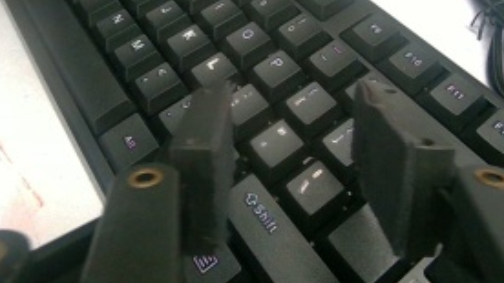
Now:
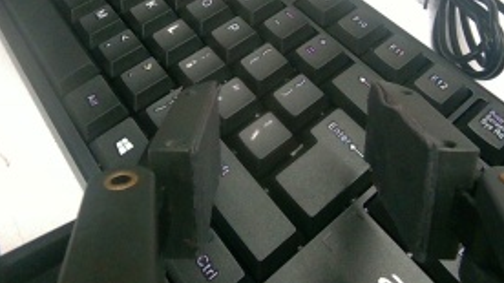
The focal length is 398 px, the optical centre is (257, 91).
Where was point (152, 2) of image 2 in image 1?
[190, 33]
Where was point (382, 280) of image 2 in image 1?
out of view
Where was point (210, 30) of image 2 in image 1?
[252, 64]
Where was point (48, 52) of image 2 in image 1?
[83, 85]
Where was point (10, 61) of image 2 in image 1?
[42, 89]
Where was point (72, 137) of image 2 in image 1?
[108, 181]
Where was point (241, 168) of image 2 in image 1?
[290, 225]
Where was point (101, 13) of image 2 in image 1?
[137, 44]
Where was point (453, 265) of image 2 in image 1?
out of view
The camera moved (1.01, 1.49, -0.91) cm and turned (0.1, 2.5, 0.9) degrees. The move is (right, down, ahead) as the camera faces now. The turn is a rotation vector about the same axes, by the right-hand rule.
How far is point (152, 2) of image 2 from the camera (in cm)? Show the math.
In image 1: (190, 33)
Lens distortion: small
Corrected for the turn = (190, 33) rotated by (-0.1, -2.5, -0.9) degrees = (171, 34)
Disparity in y = 34 - 2 = 32 px
Pixels from centre = 34 - 91 = -57 px
Depth = (focal length · move down - pixels from centre · move ahead) / disparity = (398 · 1.49 - (-57) · (-0.91)) / 32 = (593.02 - 51.87) / 32 = 541.15 / 32 = 16.9 cm
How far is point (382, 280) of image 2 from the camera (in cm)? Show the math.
In image 1: out of view, so can't triangulate
Depth ≈ 10.8 cm
